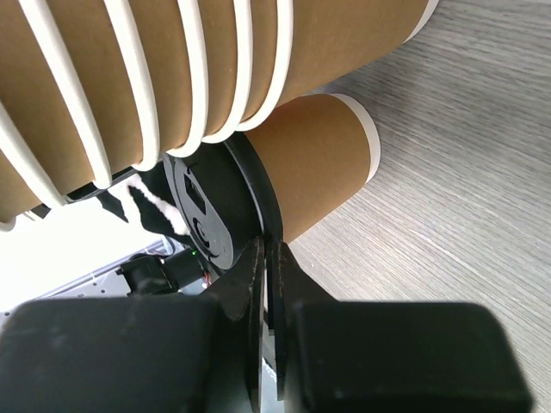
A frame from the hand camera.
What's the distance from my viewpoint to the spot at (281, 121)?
Roughly 0.153 m
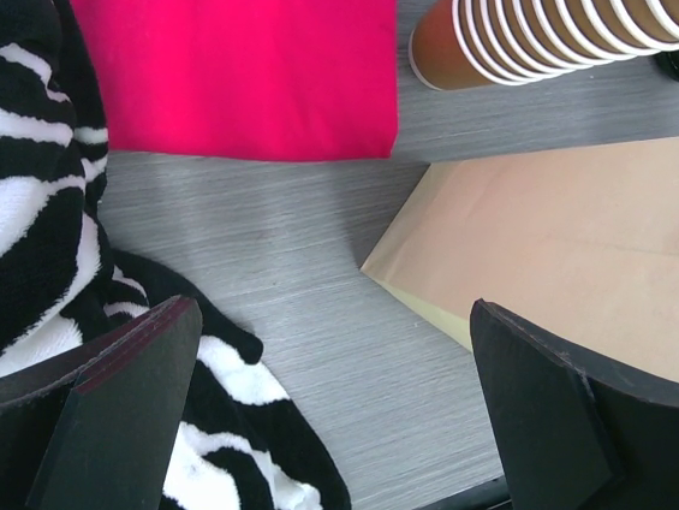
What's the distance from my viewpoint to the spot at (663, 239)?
Roughly 0.175 m
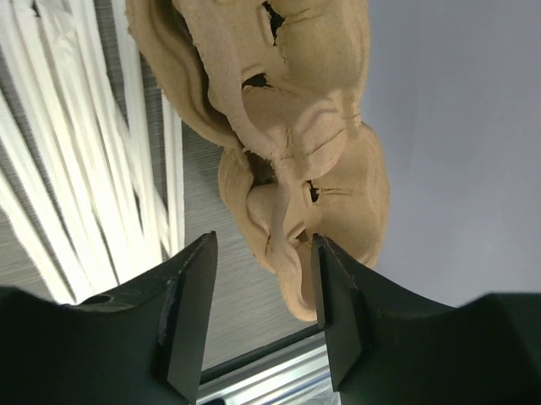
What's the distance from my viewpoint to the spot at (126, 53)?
Roughly 0.209 m
